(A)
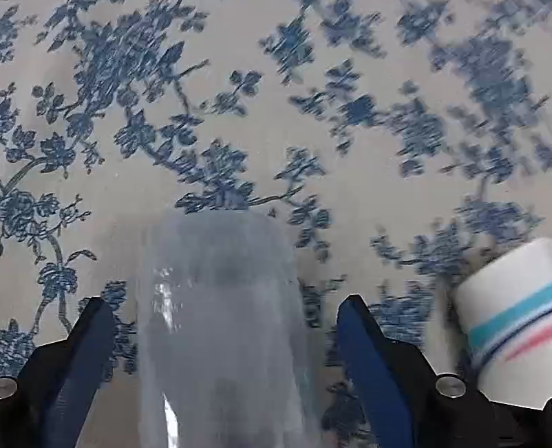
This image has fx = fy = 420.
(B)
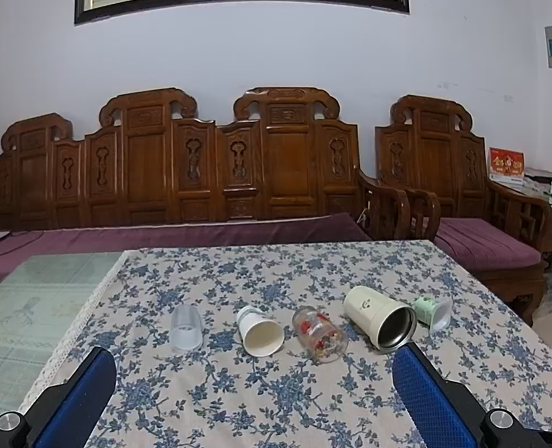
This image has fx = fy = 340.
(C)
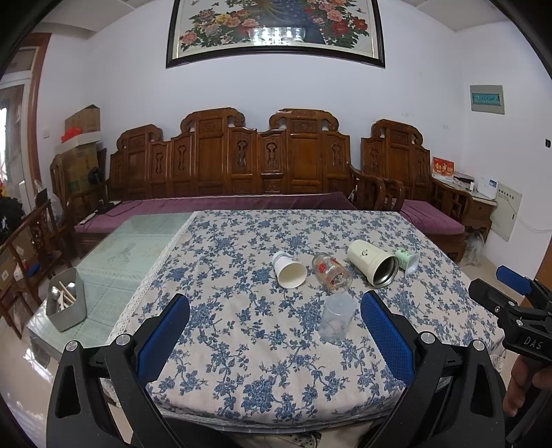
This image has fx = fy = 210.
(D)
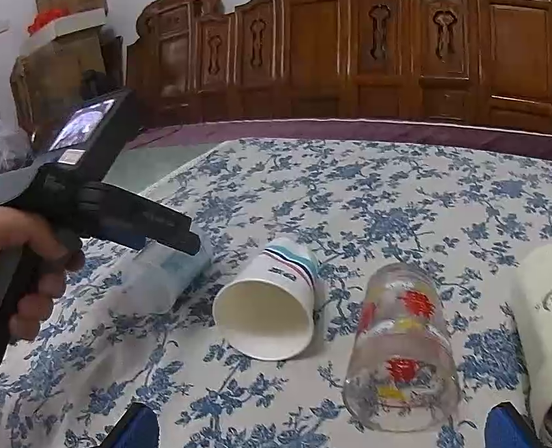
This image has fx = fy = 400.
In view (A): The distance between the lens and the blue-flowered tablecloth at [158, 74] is 21.2 centimetres.
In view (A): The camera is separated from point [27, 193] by 17.6 centimetres.
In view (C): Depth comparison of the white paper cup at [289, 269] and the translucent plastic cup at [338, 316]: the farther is the white paper cup.
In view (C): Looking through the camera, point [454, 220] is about 110.7 centimetres away.
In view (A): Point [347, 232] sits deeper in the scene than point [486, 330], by 4.5 centimetres.
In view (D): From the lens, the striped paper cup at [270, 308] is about 27.5 centimetres away.
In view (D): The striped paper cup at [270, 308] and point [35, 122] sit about 194.4 centimetres from each other.
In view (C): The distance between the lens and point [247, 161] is 150.3 centimetres.
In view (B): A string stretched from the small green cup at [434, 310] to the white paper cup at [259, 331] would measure 33.6 centimetres.
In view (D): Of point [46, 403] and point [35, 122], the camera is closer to point [46, 403].
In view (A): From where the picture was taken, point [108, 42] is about 21.9 centimetres away.
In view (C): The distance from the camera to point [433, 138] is 139.8 centimetres.
